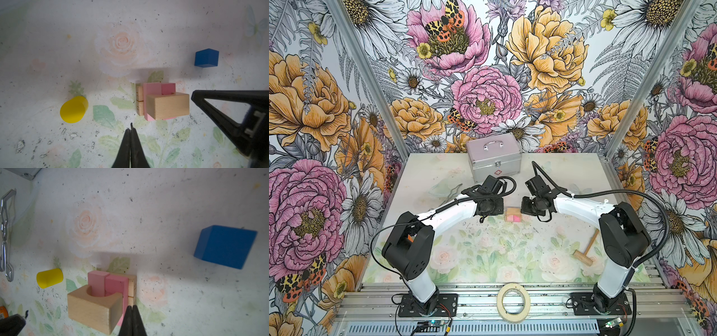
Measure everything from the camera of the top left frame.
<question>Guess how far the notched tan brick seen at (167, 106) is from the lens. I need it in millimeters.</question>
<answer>132 millimeters</answer>
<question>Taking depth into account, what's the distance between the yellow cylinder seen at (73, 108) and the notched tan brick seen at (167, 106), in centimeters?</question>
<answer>12.9 centimeters</answer>
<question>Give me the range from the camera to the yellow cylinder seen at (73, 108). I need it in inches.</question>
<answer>5.0 inches</answer>
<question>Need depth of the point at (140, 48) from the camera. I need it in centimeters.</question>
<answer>18.3 centimeters</answer>
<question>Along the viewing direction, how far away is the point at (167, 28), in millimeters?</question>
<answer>198 millimeters</answer>
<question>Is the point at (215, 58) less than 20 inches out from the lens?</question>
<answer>yep</answer>
